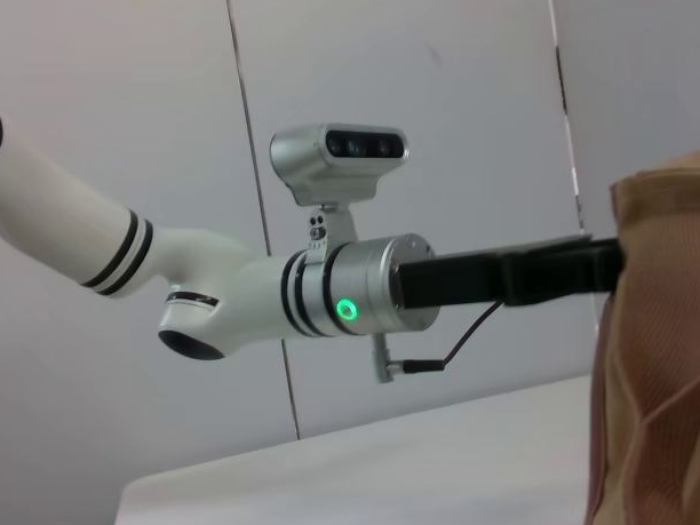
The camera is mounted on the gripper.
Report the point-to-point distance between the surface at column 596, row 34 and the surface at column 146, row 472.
~27.9 inches
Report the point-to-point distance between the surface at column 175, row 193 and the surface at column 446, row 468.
~16.4 inches
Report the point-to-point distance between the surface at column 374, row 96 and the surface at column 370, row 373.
~13.1 inches
